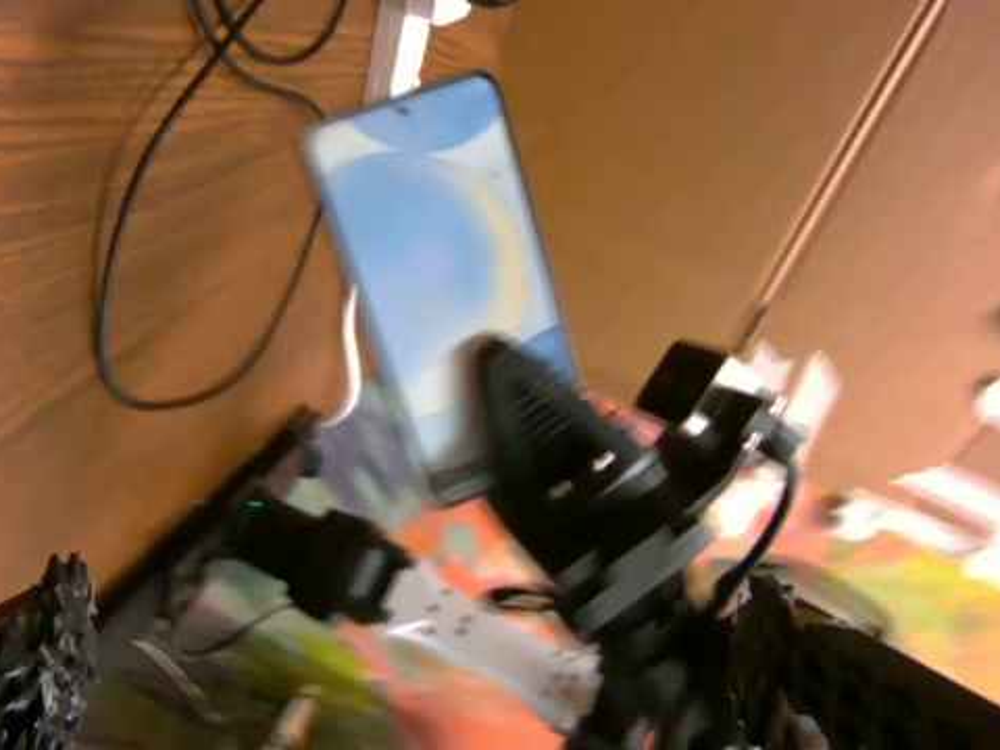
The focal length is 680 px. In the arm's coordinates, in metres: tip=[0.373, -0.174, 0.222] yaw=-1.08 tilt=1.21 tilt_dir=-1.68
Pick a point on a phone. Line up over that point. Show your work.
Phone: at (413, 163)
Where the gripper would land: left of the image
Error right in the image ≈ 0.162 m
Error up in the image ≈ -0.074 m
Image right, in the arm's axes = (cos(yaw), sin(yaw)) = (cos(-1.08), sin(-1.08)) = (0.471, -0.882)
Image up, in the arm's axes = (-sin(yaw), cos(yaw)) = (0.882, 0.471)
Move = error right · image right + error up · image up = 0.162 · (0.471, -0.882) + (-0.074) · (0.882, 0.471) = (0.011, -0.178) m
Target = tip + move = (0.373, -0.174) + (0.011, -0.178) = (0.384, -0.352) m
Distance to move = √(0.011² + (-0.178)²) = 0.178 m
Lined up before the move (within 0.02 m)? 0.178 ≥ 0.02, so no
